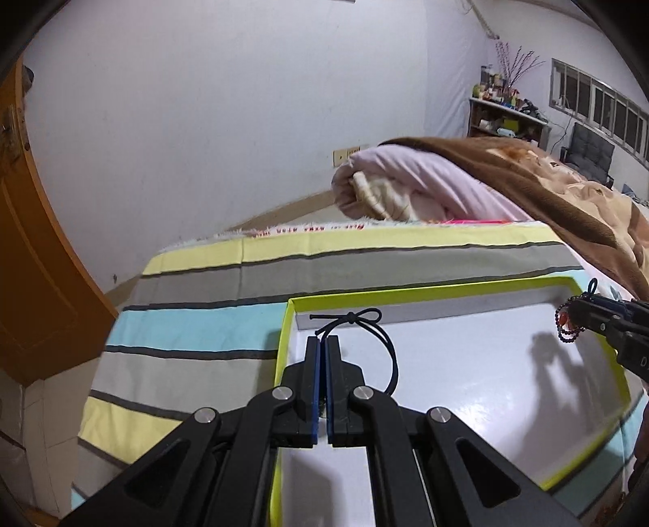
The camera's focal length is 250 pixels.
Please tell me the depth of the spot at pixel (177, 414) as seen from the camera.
0.135 m.
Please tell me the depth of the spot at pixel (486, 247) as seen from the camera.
0.238 m.
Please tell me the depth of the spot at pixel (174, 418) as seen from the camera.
0.132 m.
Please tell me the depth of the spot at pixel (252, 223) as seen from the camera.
1.152 m.
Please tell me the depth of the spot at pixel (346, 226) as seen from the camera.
0.276 m.
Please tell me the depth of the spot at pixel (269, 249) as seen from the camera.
0.255 m.
